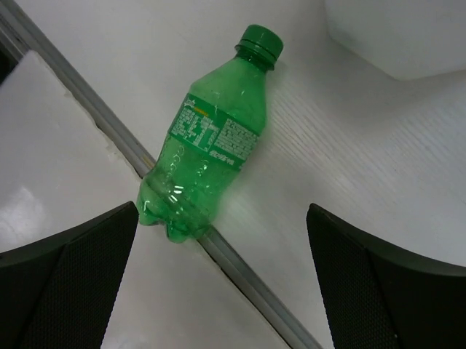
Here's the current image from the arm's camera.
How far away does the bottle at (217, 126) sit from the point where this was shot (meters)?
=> approx. 0.180 meters
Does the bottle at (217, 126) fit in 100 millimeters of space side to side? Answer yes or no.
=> yes
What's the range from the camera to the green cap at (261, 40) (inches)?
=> approx. 7.5 inches
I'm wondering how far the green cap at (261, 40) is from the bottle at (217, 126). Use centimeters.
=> approx. 6.8 centimeters
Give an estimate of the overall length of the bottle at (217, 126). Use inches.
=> approx. 5.9 inches
